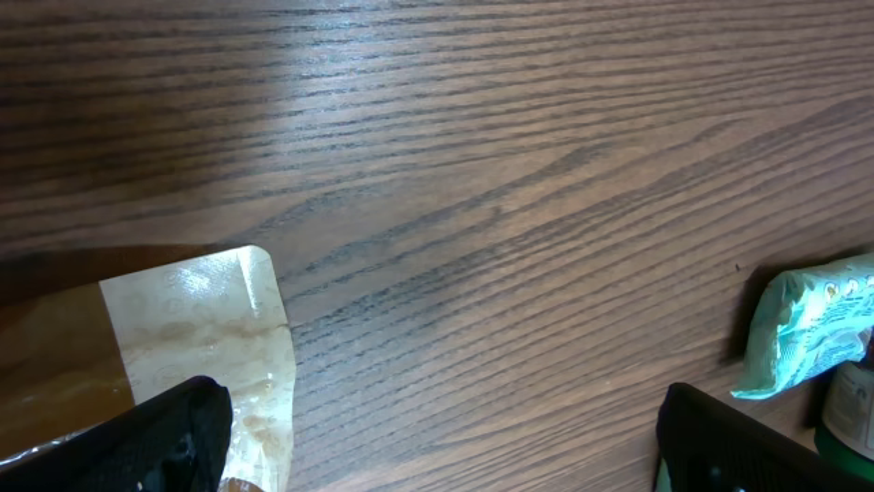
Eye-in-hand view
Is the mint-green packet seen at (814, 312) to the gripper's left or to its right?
Right, that's it.

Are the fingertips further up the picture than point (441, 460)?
Yes.

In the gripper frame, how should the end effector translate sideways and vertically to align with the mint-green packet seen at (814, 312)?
The gripper should go 7.7 inches right and 2.3 inches down.

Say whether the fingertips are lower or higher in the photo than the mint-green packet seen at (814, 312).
The fingertips are lower in the photo.

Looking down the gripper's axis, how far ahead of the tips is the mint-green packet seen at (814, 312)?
4.7 inches more.

